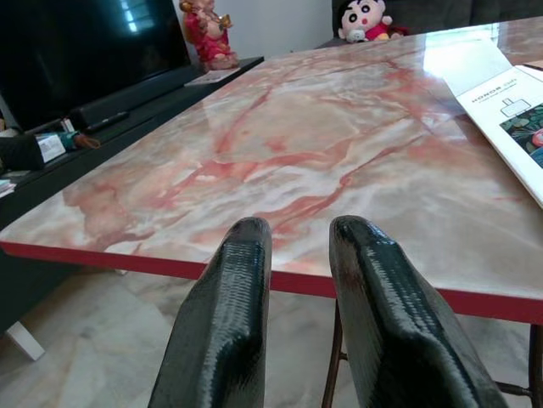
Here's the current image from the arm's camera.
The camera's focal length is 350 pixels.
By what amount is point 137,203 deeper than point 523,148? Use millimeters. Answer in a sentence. The depth gap between point 523,148 and the farther point 137,203 is 94 mm.
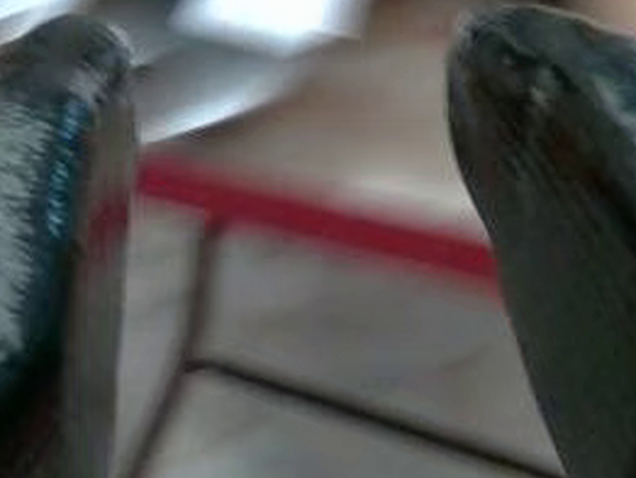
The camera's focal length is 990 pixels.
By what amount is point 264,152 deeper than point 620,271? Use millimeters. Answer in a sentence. The depth gap between point 620,271 and the farther point 264,152 is 138 mm.
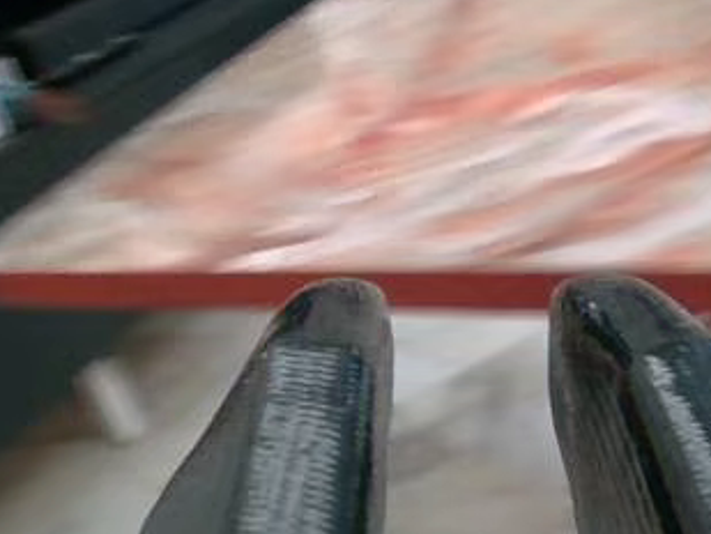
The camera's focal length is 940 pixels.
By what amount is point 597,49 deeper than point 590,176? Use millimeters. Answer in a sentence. The depth gap between point 590,176 and the farther point 597,49 is 114 mm.
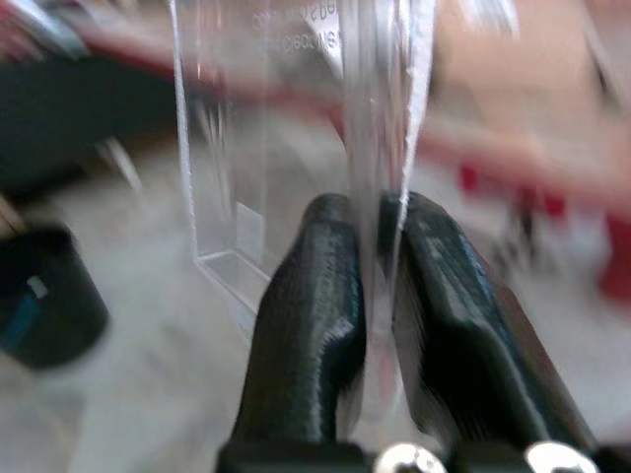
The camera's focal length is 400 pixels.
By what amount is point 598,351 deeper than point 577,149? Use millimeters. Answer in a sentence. The depth gap between point 577,149 and the farther point 598,351 is 641 mm.
